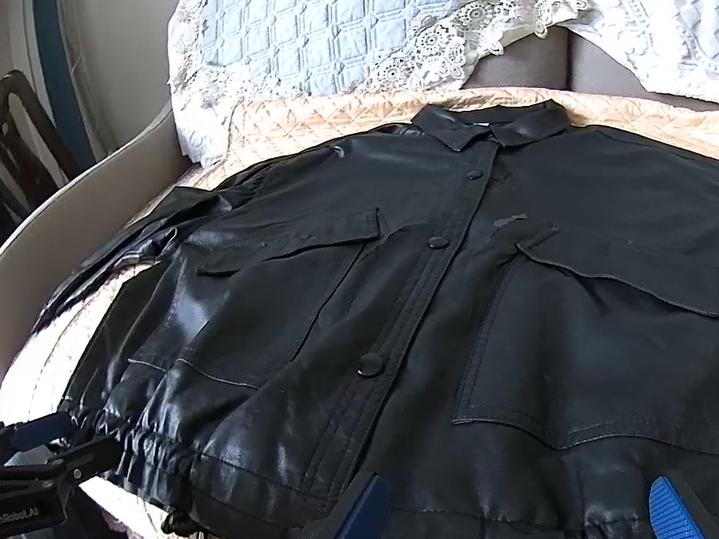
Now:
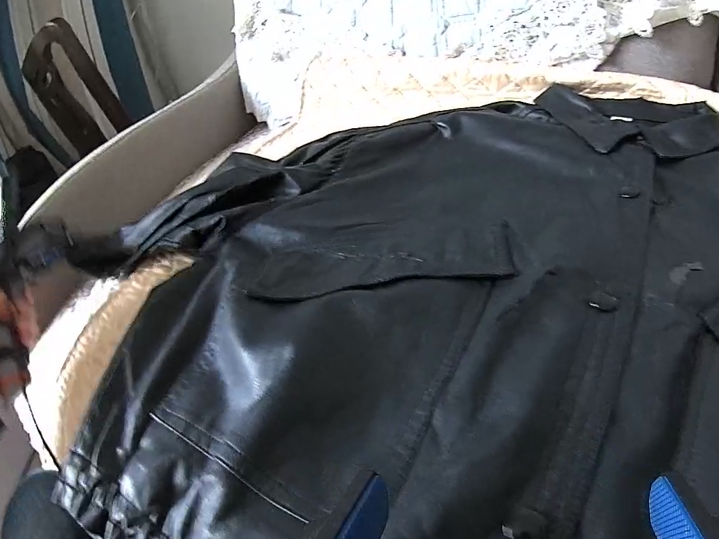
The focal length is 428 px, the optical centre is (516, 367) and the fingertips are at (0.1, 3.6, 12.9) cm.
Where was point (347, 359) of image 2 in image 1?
[264, 297]
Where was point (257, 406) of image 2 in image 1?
[204, 329]
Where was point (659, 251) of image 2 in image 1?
[488, 209]
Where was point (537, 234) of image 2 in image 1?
[398, 210]
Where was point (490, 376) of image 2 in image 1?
[355, 291]
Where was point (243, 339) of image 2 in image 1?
[194, 297]
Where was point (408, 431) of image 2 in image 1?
[302, 329]
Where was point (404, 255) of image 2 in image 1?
[305, 237]
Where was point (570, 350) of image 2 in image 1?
[409, 270]
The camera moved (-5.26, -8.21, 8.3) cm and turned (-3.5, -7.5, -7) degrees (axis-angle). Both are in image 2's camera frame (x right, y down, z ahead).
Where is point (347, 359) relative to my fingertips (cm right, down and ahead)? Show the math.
Same point in image 1: (264, 297)
Lens distortion: too large to triangulate
Depth by eye: about 19.5 cm
Right of the camera: about -8.2 cm
Down from the camera: about -0.4 cm
Offset = (right, down, depth) - fingertips = (-8.2, -0.4, 19.5) - (0.1, 3.6, 12.9) = (-8.3, -4.0, 6.6) cm
Would the fingertips close on that exact spot? no
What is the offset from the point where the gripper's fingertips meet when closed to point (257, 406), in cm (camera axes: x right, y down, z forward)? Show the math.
Same point in image 1: (204, 329)
Lens distortion: too large to triangulate
Depth by eye: about 16.7 cm
Right of the camera: about -11.7 cm
Down from the camera: about 1.8 cm
Offset = (right, down, depth) - fingertips = (-11.7, 1.8, 16.7) - (0.1, 3.6, 12.9) = (-11.8, -1.8, 3.8) cm
Would the fingertips close on that exact spot? no
